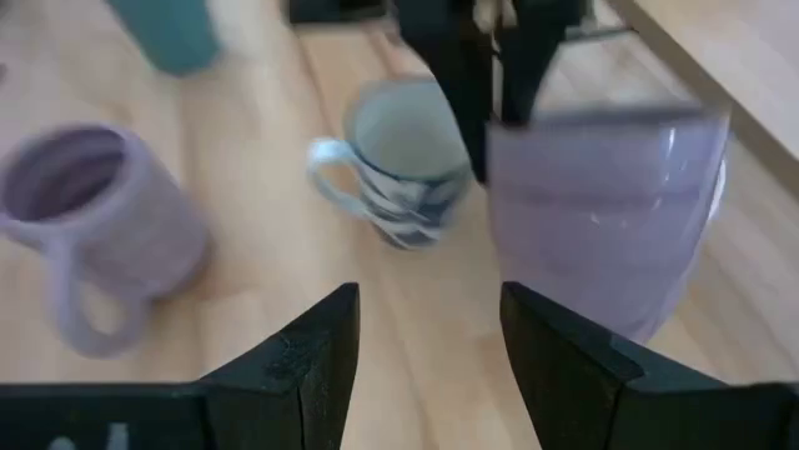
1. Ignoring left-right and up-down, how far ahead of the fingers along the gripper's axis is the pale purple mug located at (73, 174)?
approximately 162 millimeters
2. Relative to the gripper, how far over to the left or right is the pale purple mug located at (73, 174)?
223 millimeters to the left
